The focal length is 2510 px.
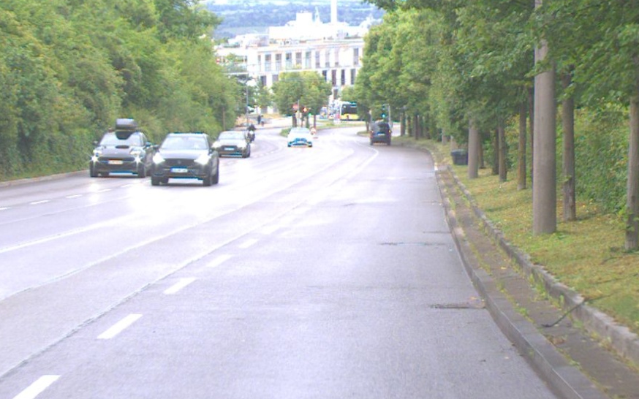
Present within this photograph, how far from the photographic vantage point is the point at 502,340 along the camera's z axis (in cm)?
1990

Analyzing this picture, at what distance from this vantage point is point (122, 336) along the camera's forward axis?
66.0ft

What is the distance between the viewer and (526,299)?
22866 millimetres

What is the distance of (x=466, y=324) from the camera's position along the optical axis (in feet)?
71.2

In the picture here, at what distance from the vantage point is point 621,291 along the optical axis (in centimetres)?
2027

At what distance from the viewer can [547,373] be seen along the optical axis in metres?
17.0

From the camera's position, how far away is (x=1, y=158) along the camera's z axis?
73.2 m

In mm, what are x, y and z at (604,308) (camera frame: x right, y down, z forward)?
(2175, 828, 19199)

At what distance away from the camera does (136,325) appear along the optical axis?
69.3 ft

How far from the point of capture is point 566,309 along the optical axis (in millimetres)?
21295
